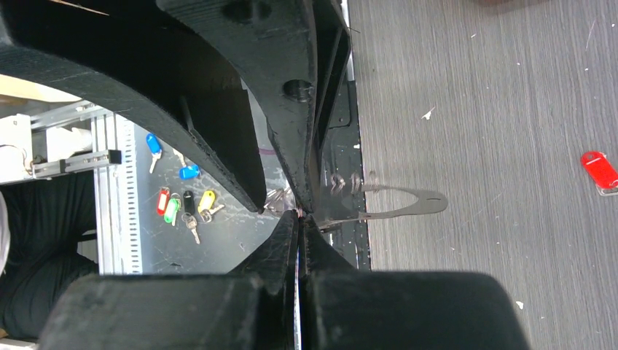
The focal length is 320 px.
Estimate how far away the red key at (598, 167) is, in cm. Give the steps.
True size ≈ 4.9 cm
Endpoints: (587, 152), (613, 187)
Size in the image = sqrt((613 - 587)^2 + (187 - 152)^2) = 44 px
Depth = focal length * true size / size in the image = 320 * 4.9 / 44 = 35.6 cm
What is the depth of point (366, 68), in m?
0.481
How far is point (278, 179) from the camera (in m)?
0.532
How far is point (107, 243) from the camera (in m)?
0.676
